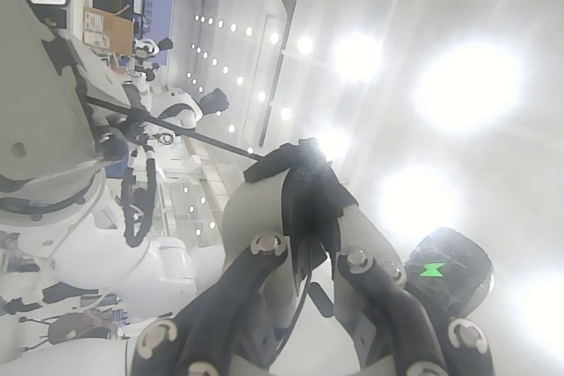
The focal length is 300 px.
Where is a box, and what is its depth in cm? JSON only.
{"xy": [108, 32], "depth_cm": 194.7}
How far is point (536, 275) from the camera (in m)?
3.317
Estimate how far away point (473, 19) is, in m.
3.750
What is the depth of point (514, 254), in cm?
345.0
